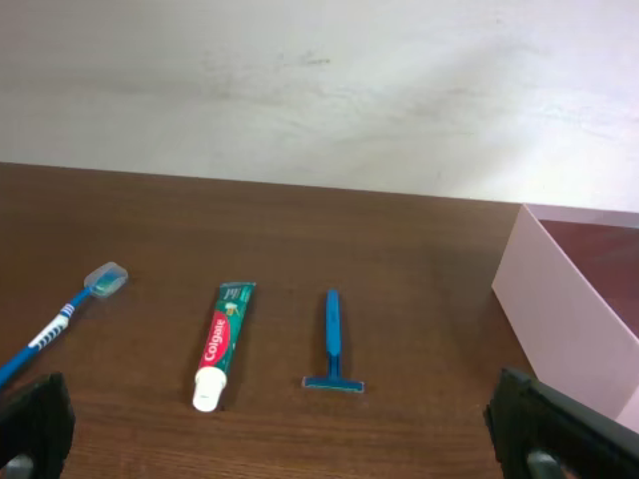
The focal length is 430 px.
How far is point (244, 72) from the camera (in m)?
0.56
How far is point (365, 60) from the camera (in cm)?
53.4
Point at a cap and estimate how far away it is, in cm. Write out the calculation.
Pixel: (211, 379)
Endpoints: (206, 412), (212, 367)
Span in pixels = sqrt((212 - 206)^2 + (412 - 367)^2) = 45 px
Real span ≈ 2.8 cm
Distance = focal length * real span / span in pixels = 430 * 2.8 / 45 = 26.8 cm
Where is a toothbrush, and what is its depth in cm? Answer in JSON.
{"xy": [107, 278], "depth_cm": 39.1}
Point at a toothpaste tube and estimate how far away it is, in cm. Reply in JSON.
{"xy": [234, 292], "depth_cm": 38.0}
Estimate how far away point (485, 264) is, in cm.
46.6
